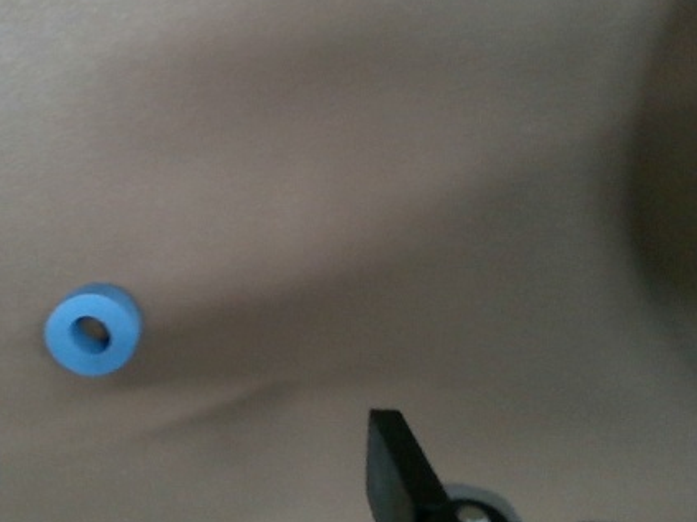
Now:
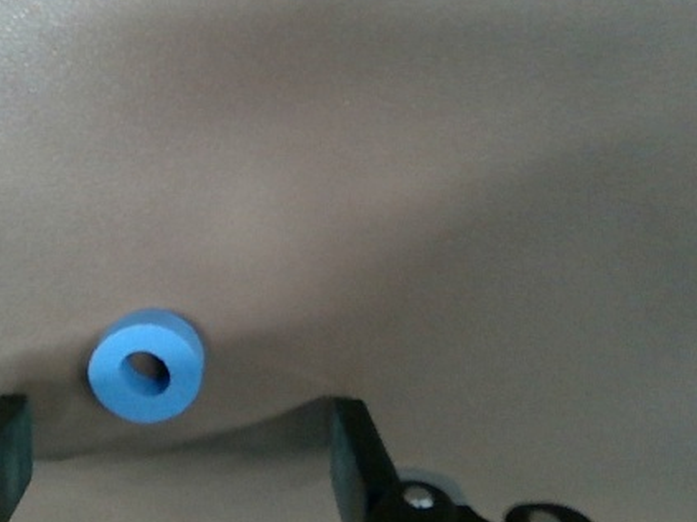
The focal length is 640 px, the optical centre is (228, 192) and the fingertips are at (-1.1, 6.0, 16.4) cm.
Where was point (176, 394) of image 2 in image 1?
[116, 352]
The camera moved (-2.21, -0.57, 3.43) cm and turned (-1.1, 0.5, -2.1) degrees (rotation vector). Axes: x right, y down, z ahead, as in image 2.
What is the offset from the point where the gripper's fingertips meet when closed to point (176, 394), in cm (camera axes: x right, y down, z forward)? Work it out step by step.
In image 1: (116, 352)
Lens distortion: small
With the camera's turn undone = (116, 352) rotated by (1.1, -0.5, 2.1) degrees = (105, 335)
Parallax in x = 105 - 176 = -71 px
Pixels from centre = 105 - 228 = -123 px
Depth = (focal length * move right - pixels from centre * move ahead) / parallax = (640 * (-2.21) - (-123) * 3.43) / (-71) = (-1414.4 - (-421.89)) / (-71) = -992.51 / (-71) = 14.0 cm
Right of the camera = (x - centre x) * depth / focal length = (176 - 228) * 14.0 / 640 = -1.1 cm
Down from the camera = (y - centre y) * depth / focal length = (394 - 192) * 14.0 / 640 = 4.4 cm
Offset = (right, down, depth) - fingertips = (-1.1, 4.4, 14.0) - (-1.1, 6.0, 16.4) = (0.0, -1.6, -2.4) cm
Would closing now pinch that exact spot? no
